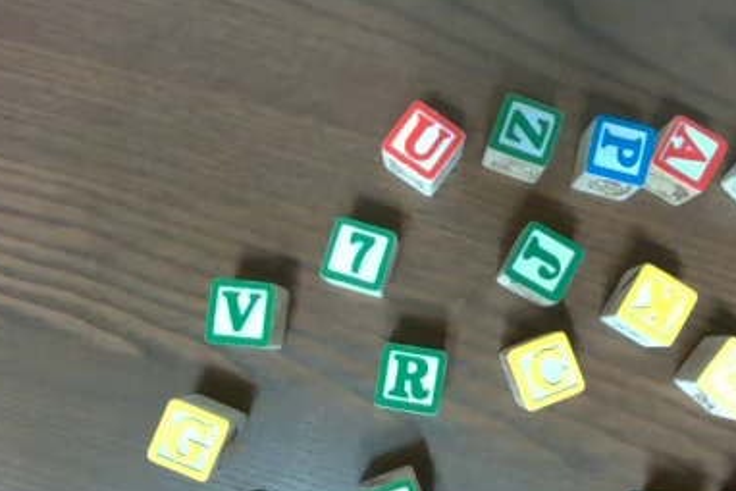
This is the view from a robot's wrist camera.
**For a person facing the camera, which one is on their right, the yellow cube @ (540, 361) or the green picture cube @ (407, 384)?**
the green picture cube

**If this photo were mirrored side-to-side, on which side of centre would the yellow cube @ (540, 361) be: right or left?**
left

